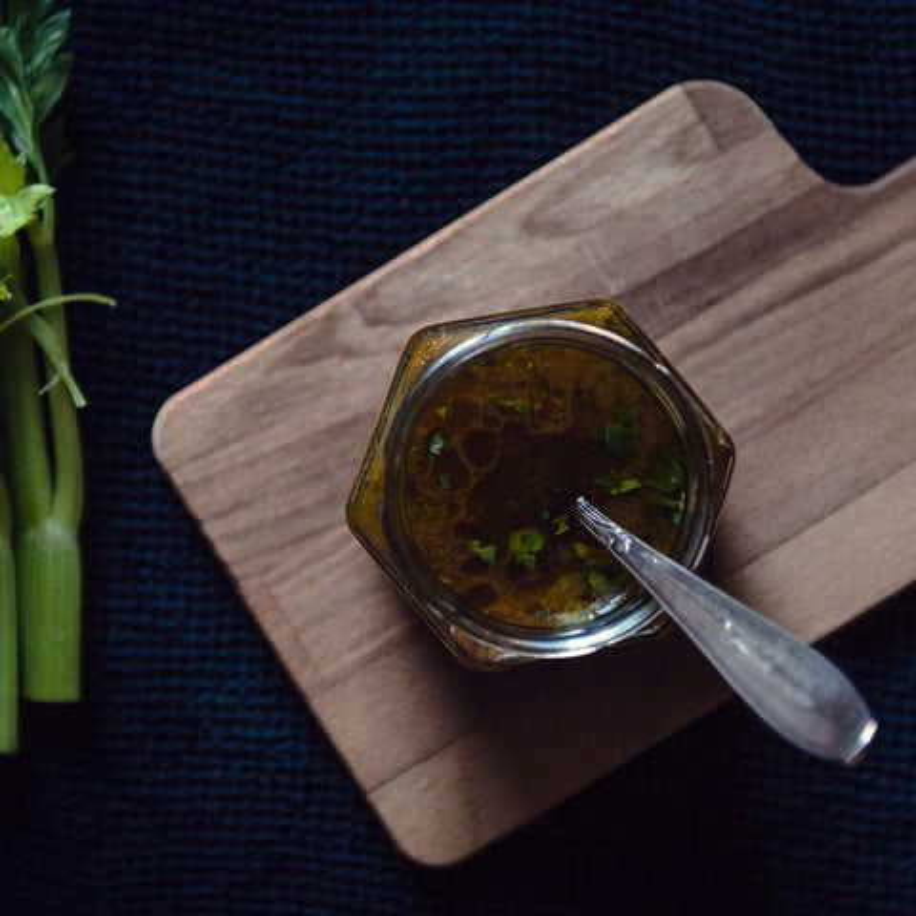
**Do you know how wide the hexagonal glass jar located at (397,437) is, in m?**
roughly 0.082 metres

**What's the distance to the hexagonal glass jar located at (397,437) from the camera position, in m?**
roughly 0.466 metres

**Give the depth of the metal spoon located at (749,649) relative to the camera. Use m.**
roughly 0.431 metres

